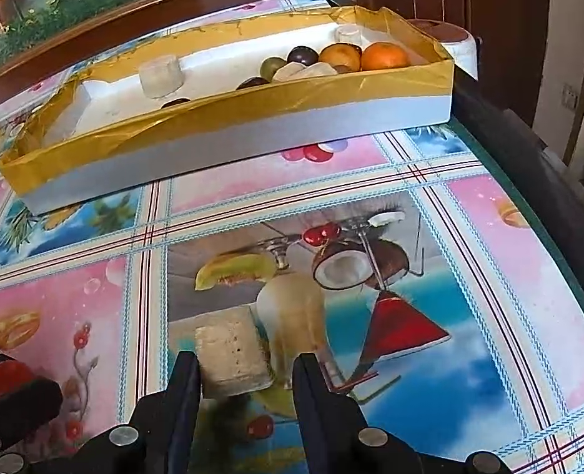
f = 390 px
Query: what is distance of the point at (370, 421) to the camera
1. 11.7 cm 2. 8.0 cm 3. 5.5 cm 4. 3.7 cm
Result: 1
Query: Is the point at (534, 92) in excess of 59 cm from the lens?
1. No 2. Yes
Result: 2
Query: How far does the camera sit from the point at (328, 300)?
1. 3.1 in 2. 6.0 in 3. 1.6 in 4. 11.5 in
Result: 2
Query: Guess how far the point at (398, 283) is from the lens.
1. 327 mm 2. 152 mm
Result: 2
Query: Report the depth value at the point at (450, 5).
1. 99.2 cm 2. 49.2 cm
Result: 1
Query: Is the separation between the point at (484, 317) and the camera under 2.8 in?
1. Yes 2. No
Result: 2
